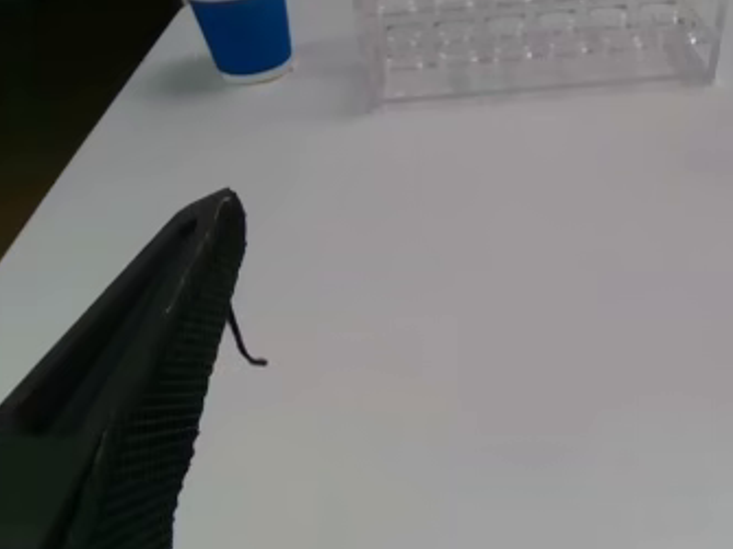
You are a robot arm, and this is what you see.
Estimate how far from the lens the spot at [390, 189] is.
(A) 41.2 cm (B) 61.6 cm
A
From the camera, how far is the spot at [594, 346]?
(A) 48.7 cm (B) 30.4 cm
B
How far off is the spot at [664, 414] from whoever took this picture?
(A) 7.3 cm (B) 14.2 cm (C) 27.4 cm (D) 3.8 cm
C
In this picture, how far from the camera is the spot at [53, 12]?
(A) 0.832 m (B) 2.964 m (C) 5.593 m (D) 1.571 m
B
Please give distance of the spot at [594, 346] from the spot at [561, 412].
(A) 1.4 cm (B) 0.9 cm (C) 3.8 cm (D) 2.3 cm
C
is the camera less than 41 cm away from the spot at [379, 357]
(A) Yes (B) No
A
